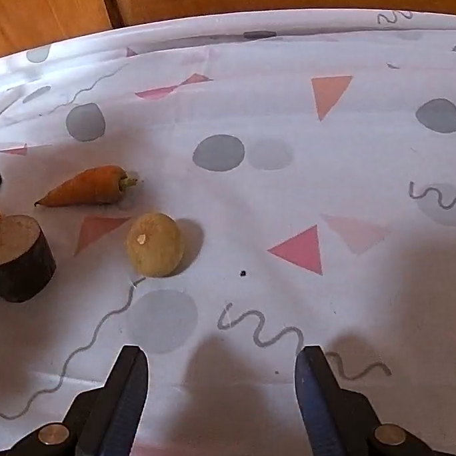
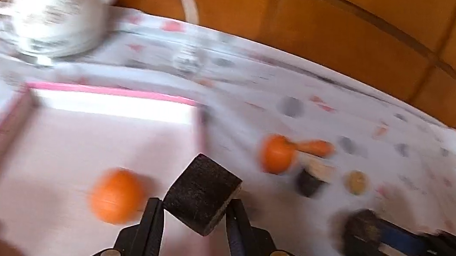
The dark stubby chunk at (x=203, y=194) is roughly 2.5 centimeters across.
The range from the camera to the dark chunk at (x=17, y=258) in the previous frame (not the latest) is 16.9 centimeters.
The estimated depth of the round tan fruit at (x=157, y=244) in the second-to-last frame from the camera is 17.3 centimeters.
